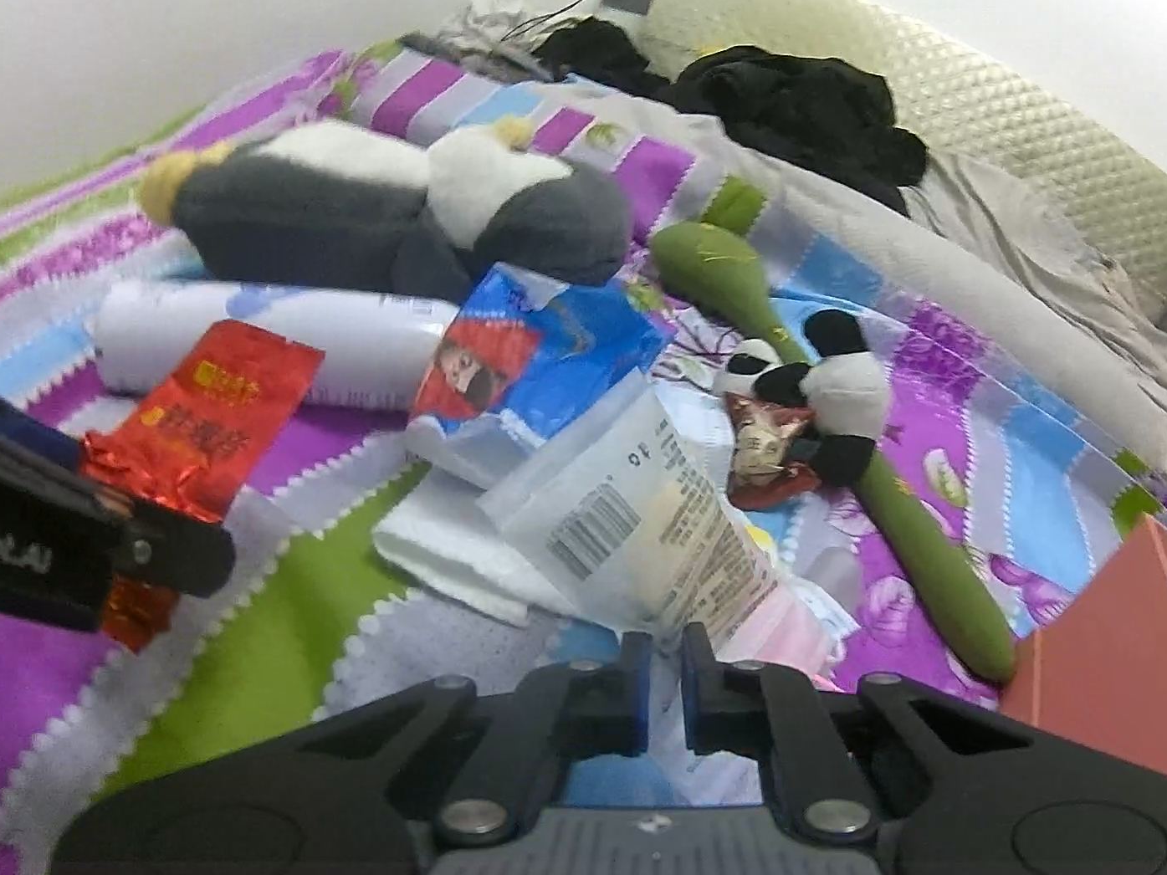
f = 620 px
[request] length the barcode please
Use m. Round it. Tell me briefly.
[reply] Around 0.02 m, longest side.
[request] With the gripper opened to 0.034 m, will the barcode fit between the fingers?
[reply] yes
